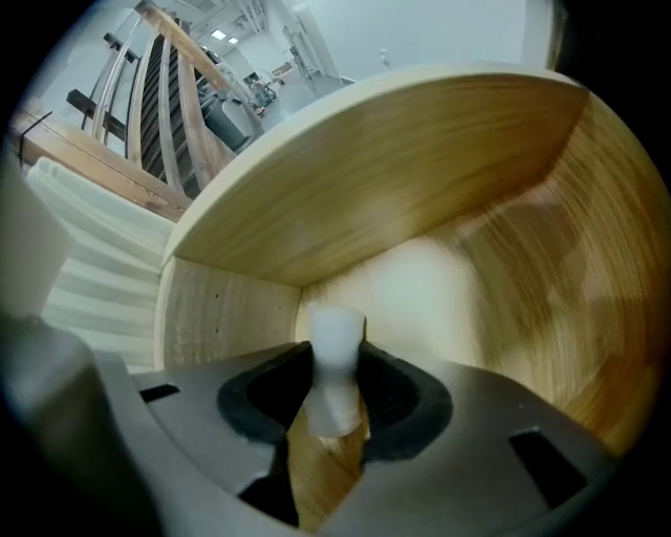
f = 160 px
Question: How far off is point (326, 391) from point (338, 356) (inches)?
Answer: ~1.1 inches

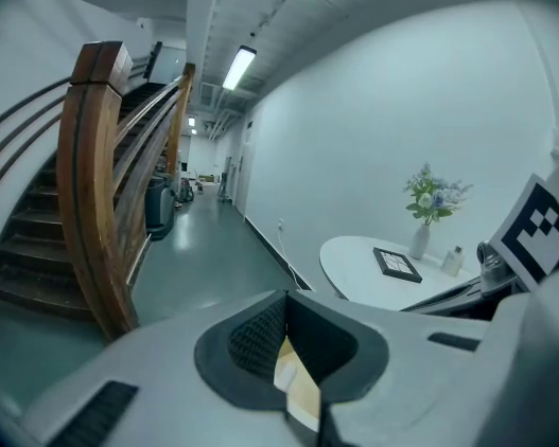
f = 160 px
Question: How far off is point (325, 349) from point (179, 276) (inches)?
Answer: ~56.9 inches

